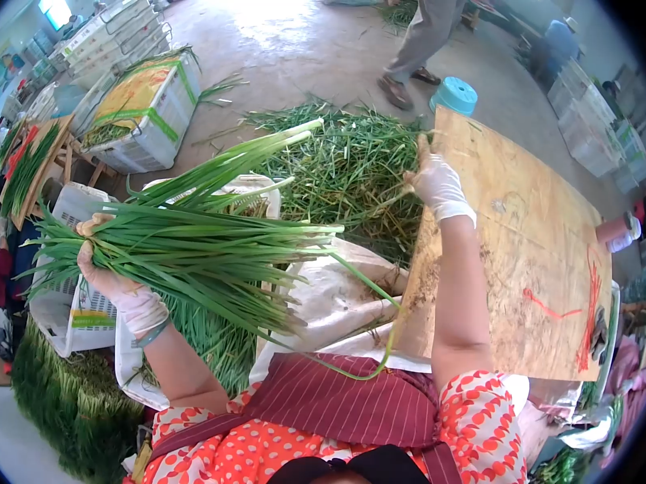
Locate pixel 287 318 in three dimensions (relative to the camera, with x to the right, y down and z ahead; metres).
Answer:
(-0.047, 0.104, 0.325)

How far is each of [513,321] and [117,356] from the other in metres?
1.006

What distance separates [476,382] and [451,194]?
0.228 m

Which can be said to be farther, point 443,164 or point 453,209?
point 443,164

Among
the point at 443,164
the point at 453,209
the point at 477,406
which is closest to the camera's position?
the point at 477,406

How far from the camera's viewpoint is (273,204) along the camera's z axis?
59.9cm

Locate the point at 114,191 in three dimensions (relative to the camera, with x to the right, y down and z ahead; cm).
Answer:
(-114.3, -28.5, 98.8)

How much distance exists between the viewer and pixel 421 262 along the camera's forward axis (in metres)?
0.420

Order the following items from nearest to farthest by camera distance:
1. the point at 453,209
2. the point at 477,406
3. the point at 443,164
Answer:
the point at 477,406, the point at 453,209, the point at 443,164

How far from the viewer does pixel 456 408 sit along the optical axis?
0.177 meters

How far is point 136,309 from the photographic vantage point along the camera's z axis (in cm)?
23.0

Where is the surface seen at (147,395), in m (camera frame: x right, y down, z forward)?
(-0.487, 0.444, 0.468)

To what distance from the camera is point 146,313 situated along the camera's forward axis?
0.792 ft

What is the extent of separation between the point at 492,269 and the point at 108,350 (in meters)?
1.524

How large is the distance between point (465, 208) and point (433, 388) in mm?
226

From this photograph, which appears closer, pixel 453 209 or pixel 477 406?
pixel 477 406

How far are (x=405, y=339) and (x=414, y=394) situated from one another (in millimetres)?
166

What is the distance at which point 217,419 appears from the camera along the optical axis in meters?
0.191

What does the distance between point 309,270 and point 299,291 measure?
0.153 feet

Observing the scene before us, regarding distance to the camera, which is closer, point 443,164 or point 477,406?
point 477,406

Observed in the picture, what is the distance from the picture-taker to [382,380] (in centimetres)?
25.1

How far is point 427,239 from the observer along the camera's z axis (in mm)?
431

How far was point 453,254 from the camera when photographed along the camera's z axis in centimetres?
28.6
